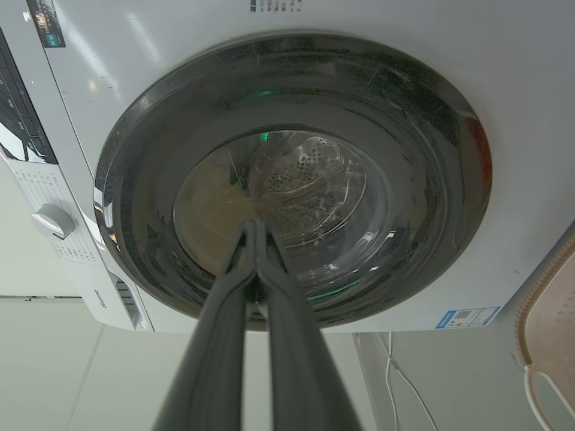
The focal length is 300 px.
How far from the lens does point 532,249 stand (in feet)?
1.761

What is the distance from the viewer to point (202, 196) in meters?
0.404

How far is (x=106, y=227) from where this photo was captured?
1.136 feet

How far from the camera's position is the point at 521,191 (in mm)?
449

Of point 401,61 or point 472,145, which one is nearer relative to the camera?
point 401,61

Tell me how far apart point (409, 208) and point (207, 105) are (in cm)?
28.6

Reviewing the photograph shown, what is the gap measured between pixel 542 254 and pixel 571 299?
140 mm

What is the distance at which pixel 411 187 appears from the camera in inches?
15.05

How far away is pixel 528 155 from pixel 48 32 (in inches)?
23.24

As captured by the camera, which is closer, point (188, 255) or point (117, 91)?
point (117, 91)

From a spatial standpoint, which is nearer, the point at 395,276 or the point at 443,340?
the point at 395,276

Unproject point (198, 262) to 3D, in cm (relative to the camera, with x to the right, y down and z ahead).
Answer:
(-14.3, 7.5, 45.9)

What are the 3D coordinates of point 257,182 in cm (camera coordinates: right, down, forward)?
(-4.4, -4.8, 42.9)

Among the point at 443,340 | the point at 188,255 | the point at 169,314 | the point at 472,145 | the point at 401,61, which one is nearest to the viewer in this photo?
the point at 401,61

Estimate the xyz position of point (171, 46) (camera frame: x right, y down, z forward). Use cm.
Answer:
(-11.5, -16.8, 27.6)

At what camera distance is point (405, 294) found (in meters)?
0.508

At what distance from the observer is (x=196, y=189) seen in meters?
0.388

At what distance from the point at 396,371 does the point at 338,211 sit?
37.19 inches

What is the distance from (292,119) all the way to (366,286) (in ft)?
1.044

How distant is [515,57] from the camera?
32.9cm

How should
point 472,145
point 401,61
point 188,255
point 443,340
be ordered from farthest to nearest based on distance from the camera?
point 443,340
point 188,255
point 472,145
point 401,61

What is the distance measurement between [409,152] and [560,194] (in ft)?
0.978

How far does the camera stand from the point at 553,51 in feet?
1.085
